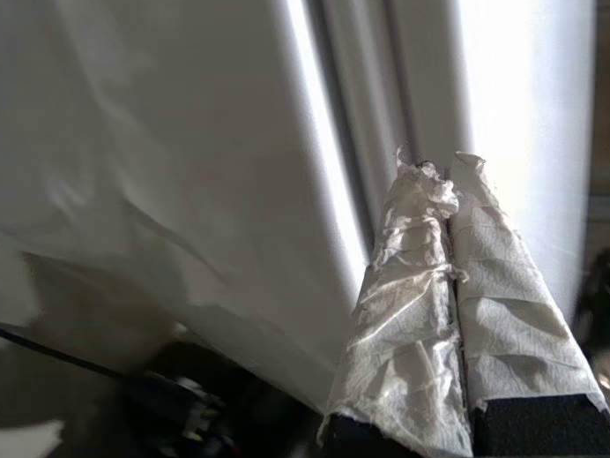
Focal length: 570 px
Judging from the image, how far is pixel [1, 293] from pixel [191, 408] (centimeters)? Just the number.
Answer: 19.6
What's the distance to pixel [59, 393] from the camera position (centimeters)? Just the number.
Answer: 56.5
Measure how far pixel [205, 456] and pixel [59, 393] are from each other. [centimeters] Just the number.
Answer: 18.1
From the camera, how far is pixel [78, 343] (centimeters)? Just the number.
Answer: 57.6
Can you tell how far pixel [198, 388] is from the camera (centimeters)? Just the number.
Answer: 50.3
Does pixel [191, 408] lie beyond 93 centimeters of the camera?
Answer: No
